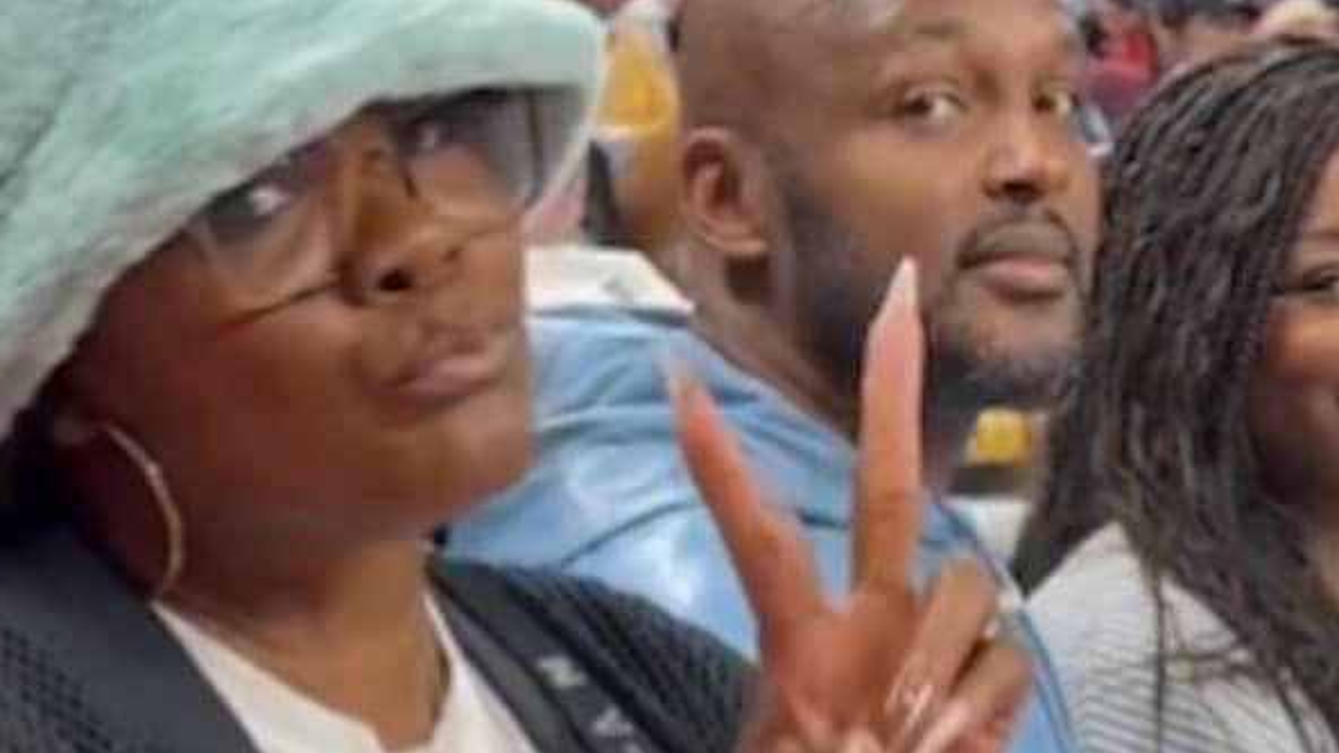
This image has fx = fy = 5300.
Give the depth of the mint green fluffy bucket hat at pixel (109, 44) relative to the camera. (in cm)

184.3

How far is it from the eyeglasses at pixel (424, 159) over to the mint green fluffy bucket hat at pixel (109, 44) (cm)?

11.7

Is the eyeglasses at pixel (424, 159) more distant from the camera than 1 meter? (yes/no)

Yes.

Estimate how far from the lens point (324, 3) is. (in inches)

72.0

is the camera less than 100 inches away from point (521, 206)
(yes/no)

Yes.

